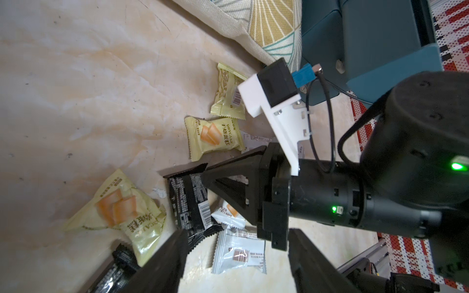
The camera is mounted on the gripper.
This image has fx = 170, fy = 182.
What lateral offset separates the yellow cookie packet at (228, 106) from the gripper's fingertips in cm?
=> 1.2 cm to the left
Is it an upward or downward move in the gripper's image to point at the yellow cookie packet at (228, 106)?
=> Up
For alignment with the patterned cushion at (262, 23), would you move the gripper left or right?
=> Right
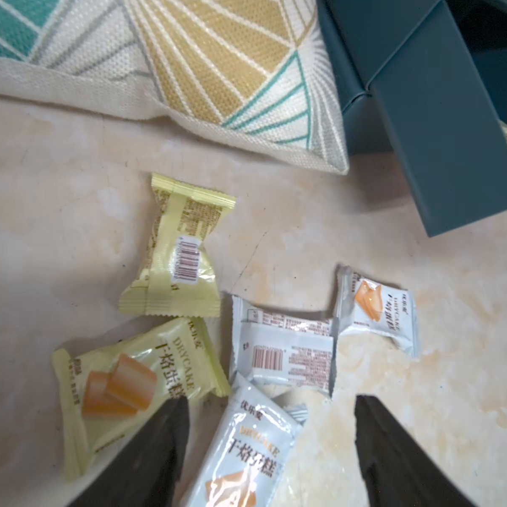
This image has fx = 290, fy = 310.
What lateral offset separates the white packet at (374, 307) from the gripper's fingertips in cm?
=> 8.4 cm to the right
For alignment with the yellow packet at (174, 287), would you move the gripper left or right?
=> Left
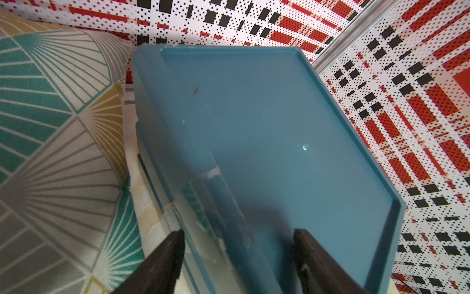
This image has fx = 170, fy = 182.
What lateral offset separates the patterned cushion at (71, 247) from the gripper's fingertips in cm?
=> 11.6 cm to the left
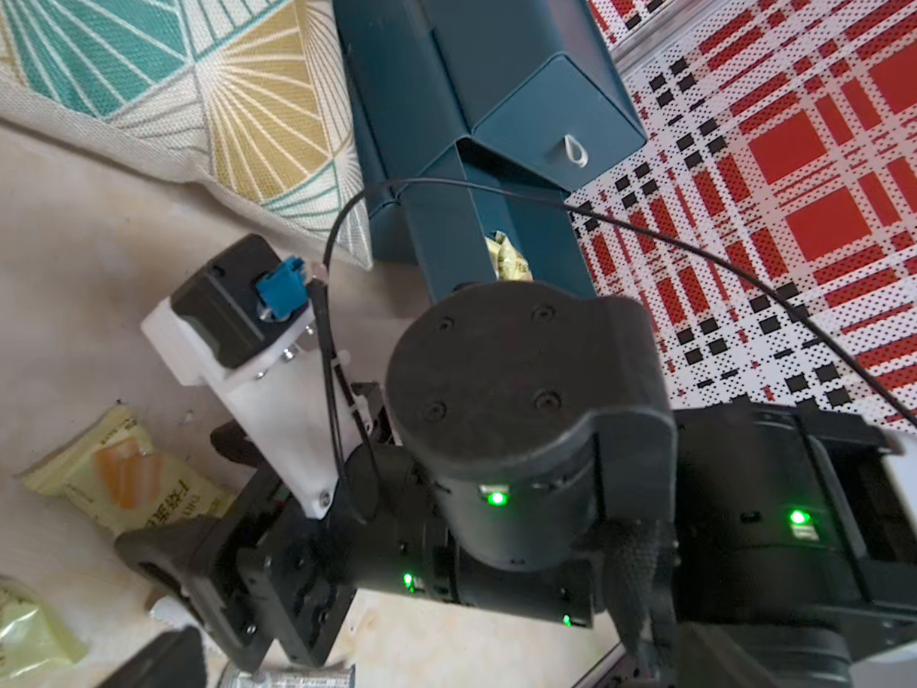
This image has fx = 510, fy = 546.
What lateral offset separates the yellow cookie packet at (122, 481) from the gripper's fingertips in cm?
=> 15.3 cm to the left
